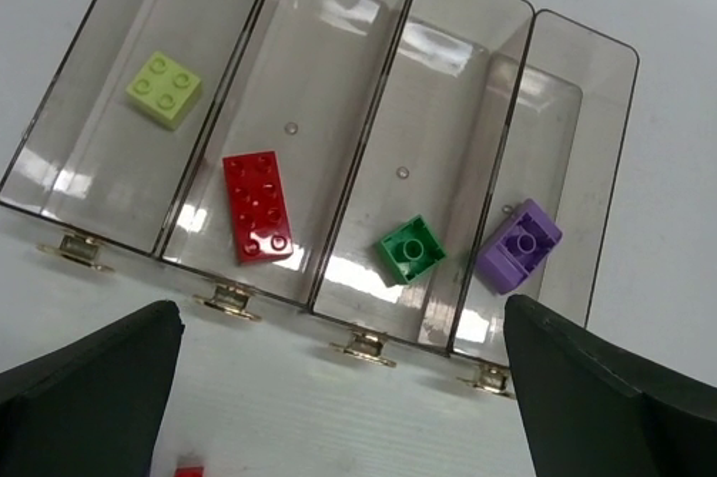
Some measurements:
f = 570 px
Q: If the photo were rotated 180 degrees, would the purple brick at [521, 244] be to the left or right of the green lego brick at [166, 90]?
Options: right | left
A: left
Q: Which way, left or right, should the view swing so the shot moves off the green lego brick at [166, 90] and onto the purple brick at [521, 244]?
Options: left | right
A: right
